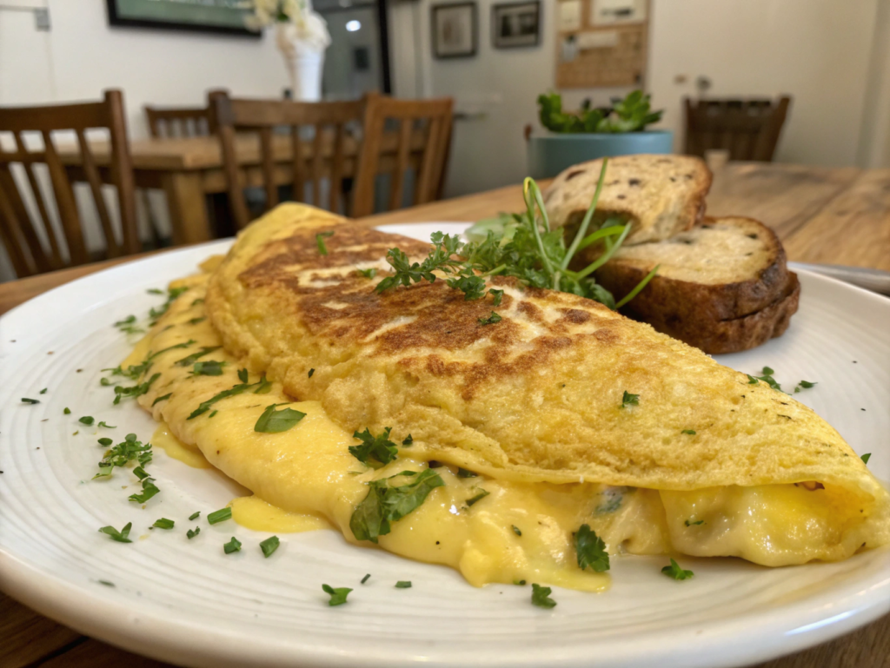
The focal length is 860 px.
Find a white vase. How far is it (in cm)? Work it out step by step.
Position in the image: (301, 62)
Edges: (288, 23), (315, 102)
Size in pixels = √((315 − 288)² + (102 − 23)²) = 83 px
Physical size ≈ 22.0 cm
Depth = focal length × physical size ÷ size in pixels = 860 × 22.0 ÷ 83 = 228.0 cm
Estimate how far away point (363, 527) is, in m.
0.634
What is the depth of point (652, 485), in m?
0.629
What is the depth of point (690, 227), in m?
1.043
